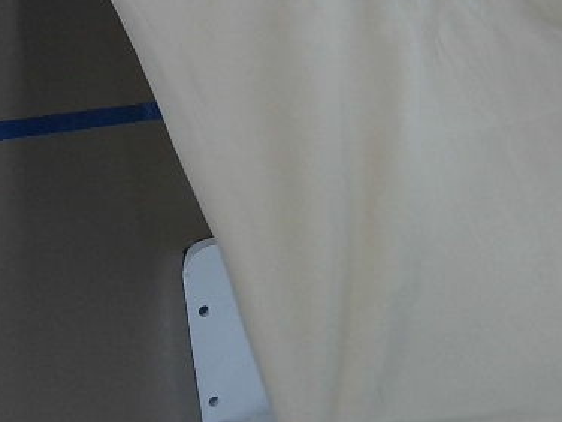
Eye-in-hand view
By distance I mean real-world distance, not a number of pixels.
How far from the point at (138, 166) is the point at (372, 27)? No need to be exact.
Approximately 15 centimetres.
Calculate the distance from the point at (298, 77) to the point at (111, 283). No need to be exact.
Approximately 17 centimetres.
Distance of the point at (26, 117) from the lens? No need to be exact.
Approximately 37 centimetres.
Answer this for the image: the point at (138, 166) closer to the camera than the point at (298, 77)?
No.
